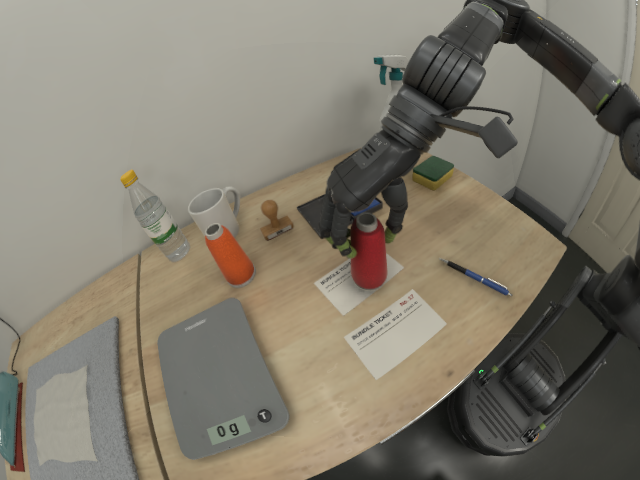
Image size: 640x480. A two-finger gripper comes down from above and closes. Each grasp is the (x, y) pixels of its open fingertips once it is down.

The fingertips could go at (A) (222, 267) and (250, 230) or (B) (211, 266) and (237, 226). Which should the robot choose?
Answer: B

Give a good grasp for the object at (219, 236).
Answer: [[206, 257], [240, 235]]

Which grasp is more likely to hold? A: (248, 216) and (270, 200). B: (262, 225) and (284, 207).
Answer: B

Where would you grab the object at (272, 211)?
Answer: [[258, 220], [285, 208]]

